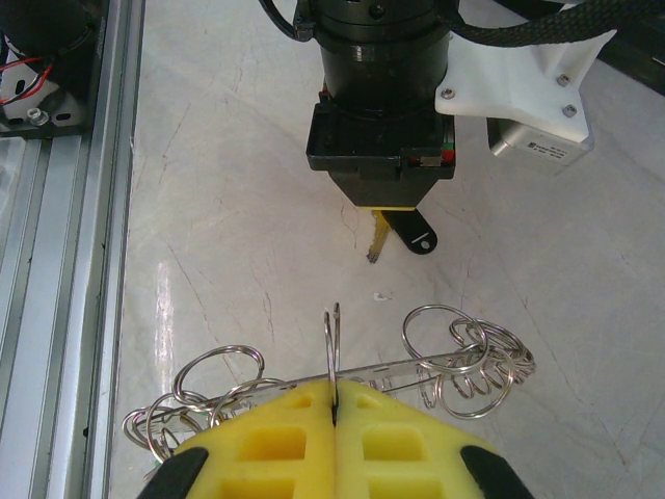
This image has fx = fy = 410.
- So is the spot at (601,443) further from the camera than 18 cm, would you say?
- yes
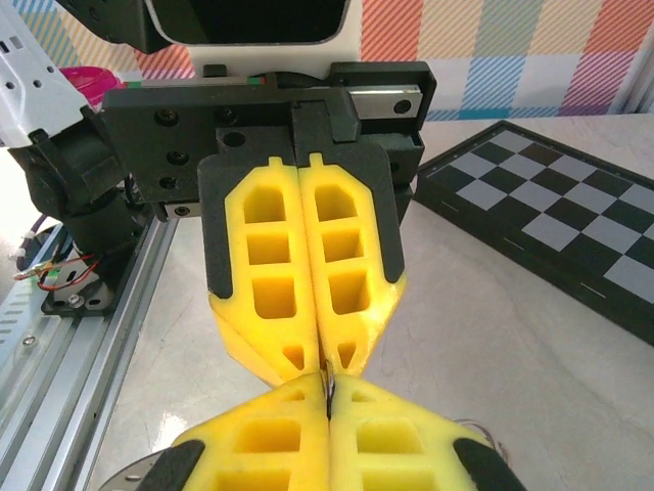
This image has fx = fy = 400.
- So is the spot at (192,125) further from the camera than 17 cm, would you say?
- no
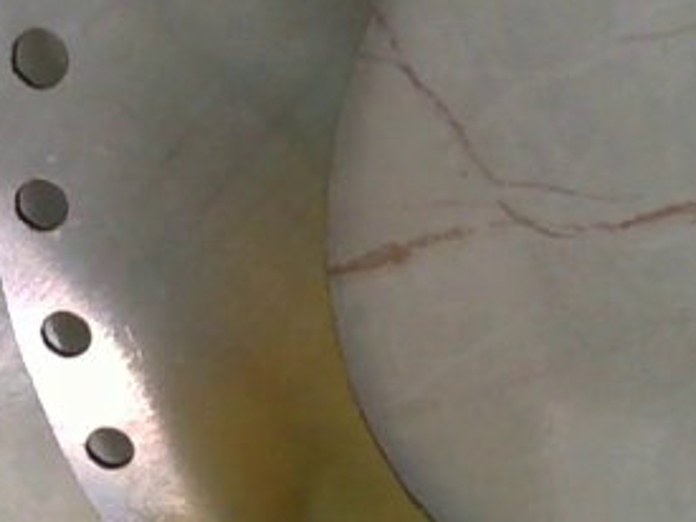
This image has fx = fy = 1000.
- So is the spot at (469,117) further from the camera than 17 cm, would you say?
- no
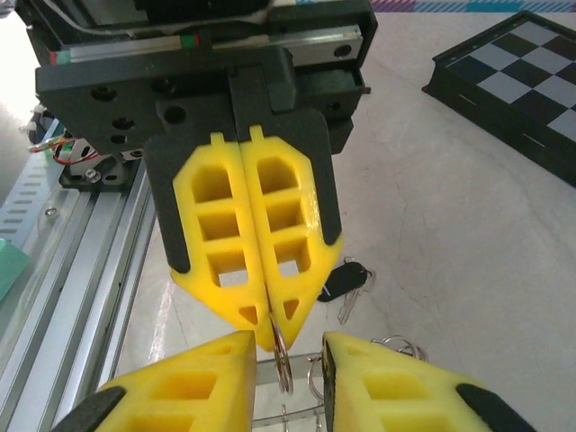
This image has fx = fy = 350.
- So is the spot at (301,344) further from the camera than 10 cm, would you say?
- yes
